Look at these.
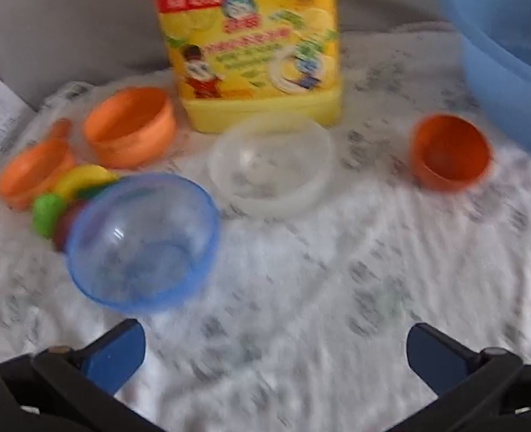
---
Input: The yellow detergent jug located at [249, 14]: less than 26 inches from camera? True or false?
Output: true
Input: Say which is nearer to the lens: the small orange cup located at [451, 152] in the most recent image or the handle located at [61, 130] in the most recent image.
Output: the small orange cup
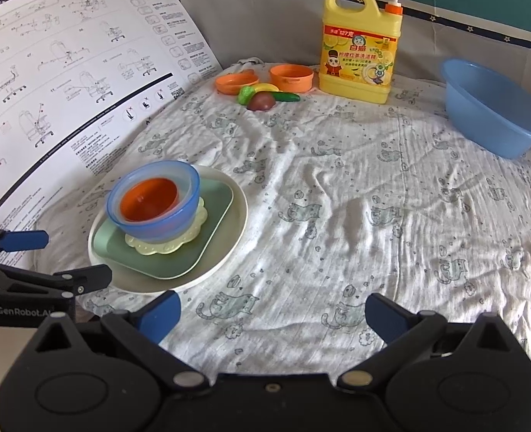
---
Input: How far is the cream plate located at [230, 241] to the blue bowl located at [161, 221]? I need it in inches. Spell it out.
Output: three inches
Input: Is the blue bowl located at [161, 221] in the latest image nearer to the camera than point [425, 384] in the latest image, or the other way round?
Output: point [425, 384] in the latest image
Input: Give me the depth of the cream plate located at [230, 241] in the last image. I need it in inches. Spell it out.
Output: eleven inches
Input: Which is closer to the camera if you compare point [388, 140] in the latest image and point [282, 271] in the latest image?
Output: point [282, 271] in the latest image
